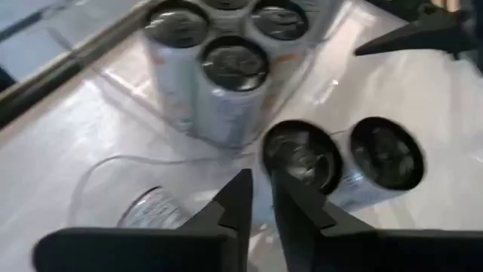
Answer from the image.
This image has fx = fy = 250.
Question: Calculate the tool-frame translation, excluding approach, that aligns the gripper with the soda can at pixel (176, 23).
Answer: Needs 6.1 centimetres left and 7.5 centimetres up to point at the soda can at pixel (176, 23).

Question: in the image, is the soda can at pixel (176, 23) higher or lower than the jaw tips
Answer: The soda can at pixel (176, 23) is higher in the image.

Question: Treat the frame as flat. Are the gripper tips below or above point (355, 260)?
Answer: In the frame, the gripper tips are above point (355, 260).

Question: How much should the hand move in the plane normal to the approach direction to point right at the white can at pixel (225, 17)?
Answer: Aligning the claw with the white can at pixel (225, 17) in the tool frame takes 2.5 centimetres left and 7.9 centimetres up.

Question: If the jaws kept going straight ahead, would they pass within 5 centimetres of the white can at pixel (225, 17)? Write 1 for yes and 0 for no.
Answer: 0

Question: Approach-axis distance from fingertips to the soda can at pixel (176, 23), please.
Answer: 10.5 centimetres along the approach axis.

